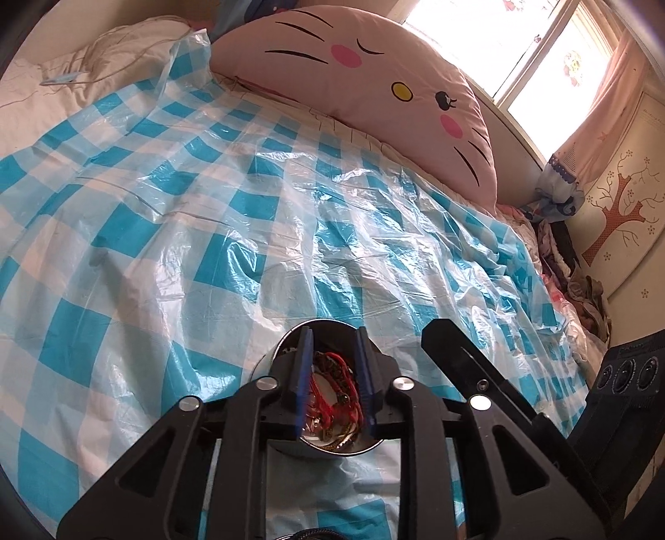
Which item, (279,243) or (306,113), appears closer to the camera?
(279,243)

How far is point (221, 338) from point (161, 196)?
173 millimetres

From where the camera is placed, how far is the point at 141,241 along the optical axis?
6.94 inches

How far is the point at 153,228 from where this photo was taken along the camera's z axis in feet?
0.631

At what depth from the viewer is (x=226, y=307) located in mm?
185

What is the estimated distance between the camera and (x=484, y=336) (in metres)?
0.325

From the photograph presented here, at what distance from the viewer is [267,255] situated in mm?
239

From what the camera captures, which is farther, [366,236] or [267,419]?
[366,236]

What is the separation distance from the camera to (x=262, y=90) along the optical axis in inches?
23.35

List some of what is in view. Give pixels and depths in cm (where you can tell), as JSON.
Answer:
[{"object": "red cord bracelet", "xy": [328, 386]}, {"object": "window", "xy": [540, 62]}, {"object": "pink cat-face pillow", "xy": [374, 83], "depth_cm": 59.0}]

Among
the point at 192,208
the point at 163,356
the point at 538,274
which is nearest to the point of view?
the point at 163,356

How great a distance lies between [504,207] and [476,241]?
0.673 metres

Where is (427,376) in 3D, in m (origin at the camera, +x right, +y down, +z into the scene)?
(0.101, 0.110, 0.235)

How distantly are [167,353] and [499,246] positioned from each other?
2.532 feet

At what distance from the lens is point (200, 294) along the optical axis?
0.179 m

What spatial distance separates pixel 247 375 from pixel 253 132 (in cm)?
46.3

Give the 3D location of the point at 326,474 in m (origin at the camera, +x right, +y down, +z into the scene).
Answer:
(-0.003, 0.148, 0.141)

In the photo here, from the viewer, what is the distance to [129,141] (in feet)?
0.797
